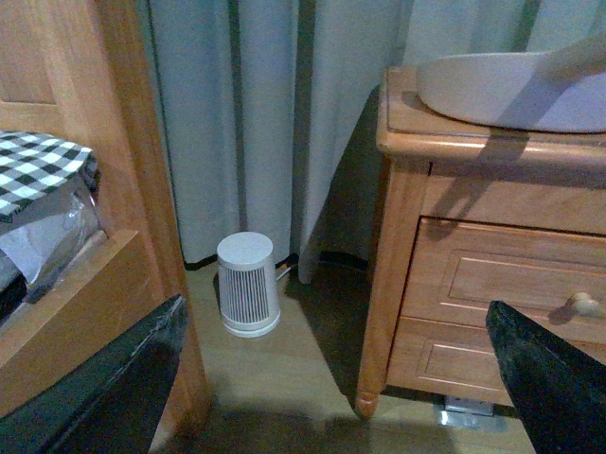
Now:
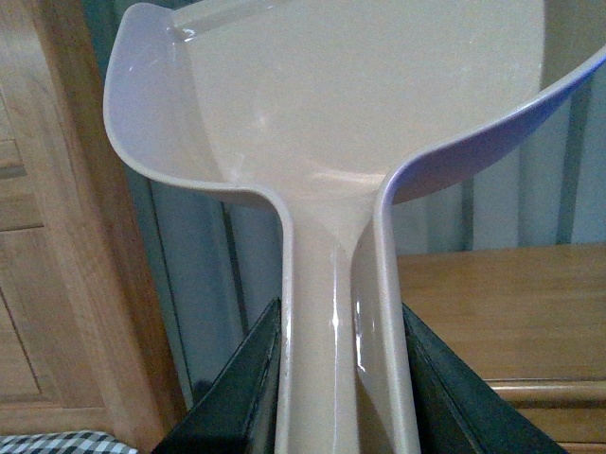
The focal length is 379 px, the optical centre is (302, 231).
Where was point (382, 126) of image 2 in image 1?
out of view
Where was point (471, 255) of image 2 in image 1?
hidden
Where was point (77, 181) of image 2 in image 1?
out of view
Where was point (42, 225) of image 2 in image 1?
out of view
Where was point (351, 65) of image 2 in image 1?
out of view
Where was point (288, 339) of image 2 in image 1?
moved
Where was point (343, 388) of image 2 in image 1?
out of view
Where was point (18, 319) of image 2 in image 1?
out of view
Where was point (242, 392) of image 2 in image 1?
on the gripper
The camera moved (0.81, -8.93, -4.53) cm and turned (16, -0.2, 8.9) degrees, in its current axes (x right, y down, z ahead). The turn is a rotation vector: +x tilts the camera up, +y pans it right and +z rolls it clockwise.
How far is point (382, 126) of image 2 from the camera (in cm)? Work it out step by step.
Same point in image 1: out of view, so can't triangulate
Depth ≈ 17.9 cm
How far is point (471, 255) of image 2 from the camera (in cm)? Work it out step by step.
Same point in image 1: hidden, so can't triangulate
Depth ≈ 78.3 cm
